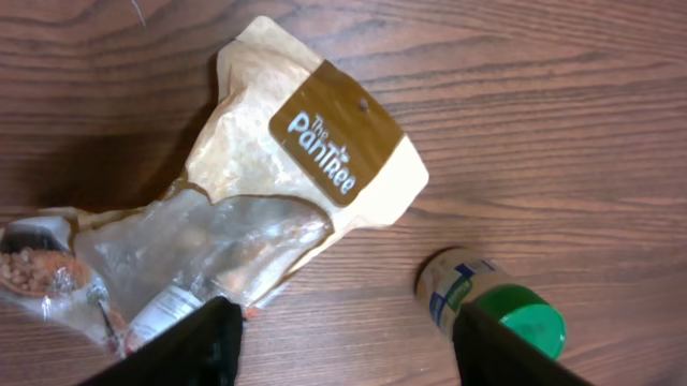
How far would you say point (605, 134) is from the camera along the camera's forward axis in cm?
29.3

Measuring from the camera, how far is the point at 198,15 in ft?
0.63

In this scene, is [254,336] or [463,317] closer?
[463,317]

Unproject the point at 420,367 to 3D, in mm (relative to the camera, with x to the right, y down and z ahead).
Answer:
(68, 156, 312)

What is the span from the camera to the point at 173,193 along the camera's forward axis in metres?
0.16

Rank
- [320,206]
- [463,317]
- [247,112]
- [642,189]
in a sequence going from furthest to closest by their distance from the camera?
1. [642,189]
2. [320,206]
3. [247,112]
4. [463,317]

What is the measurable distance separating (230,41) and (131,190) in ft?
0.35

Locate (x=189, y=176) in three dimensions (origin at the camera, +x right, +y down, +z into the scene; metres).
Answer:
(-0.072, -0.008, 0.161)

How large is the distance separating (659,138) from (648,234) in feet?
0.32

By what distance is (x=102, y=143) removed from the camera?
0.20 m

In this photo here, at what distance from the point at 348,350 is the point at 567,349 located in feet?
0.80

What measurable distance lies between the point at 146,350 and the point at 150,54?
0.590ft

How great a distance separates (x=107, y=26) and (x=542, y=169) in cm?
31.4

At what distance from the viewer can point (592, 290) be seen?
34.5cm

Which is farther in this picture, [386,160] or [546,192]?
[546,192]

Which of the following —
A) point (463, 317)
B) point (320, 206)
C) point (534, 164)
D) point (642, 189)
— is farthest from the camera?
point (642, 189)

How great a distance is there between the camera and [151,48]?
7.50 inches

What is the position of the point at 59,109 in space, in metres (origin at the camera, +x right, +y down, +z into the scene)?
(-0.155, -0.046, 0.187)

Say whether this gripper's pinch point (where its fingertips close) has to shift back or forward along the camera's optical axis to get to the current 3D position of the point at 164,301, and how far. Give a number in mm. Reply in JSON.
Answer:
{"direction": "forward", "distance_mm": 57}

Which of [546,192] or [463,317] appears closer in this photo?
[463,317]

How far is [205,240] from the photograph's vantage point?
6.39 inches

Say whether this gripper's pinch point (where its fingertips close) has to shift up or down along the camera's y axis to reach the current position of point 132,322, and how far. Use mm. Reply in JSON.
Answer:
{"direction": "down", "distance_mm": 22}

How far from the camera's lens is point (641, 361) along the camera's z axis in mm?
403

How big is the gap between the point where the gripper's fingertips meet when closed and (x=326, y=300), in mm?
178

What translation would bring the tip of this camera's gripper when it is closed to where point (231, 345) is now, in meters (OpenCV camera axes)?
(-0.031, 0.008, 0.001)

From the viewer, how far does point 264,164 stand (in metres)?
0.17

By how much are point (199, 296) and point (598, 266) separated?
0.36 m
